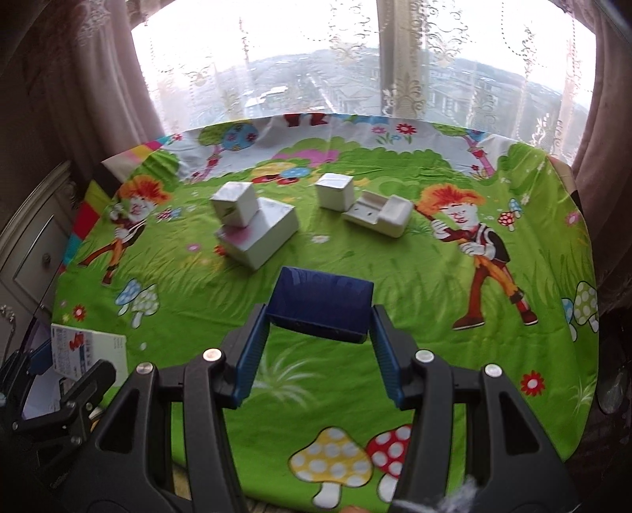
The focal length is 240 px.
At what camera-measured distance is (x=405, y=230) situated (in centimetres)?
30.0

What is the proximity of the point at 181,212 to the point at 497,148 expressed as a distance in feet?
2.009

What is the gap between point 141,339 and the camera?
8.57 inches

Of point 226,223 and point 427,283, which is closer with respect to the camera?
point 427,283

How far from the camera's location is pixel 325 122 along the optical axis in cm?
50.5

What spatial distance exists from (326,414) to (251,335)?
13.5 centimetres

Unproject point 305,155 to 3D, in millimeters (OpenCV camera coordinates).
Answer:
(-27, -185, 475)

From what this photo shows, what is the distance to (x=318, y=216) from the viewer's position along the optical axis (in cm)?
33.7

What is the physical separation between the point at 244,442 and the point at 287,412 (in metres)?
0.049

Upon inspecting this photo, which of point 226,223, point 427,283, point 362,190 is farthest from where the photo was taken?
point 362,190

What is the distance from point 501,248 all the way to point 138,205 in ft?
2.128

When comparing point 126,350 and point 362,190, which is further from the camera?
point 362,190

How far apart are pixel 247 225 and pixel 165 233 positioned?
0.188 metres

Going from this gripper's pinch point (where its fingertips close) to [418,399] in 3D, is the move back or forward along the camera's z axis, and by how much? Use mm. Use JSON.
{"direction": "back", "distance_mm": 71}

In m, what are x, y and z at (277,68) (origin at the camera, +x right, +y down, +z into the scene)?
(-0.101, -0.429, 0.468)

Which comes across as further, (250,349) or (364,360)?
(364,360)

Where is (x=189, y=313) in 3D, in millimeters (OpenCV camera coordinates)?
(-149, 78, 244)

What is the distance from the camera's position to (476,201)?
33.2cm

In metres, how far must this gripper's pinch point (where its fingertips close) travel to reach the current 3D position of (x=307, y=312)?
0.025

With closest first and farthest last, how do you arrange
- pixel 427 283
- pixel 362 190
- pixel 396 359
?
pixel 396 359 < pixel 427 283 < pixel 362 190

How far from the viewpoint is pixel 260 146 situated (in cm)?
52.4

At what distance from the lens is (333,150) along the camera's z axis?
467 mm

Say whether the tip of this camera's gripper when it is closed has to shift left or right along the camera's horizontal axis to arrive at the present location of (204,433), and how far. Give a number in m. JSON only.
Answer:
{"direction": "left", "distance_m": 0.028}

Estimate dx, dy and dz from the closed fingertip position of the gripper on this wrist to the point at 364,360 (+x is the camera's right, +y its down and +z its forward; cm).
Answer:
(3.9, 6.5, 6.6)

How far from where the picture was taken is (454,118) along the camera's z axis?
1.501 ft

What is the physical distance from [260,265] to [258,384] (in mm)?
138

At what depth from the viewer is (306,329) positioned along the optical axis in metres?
0.107
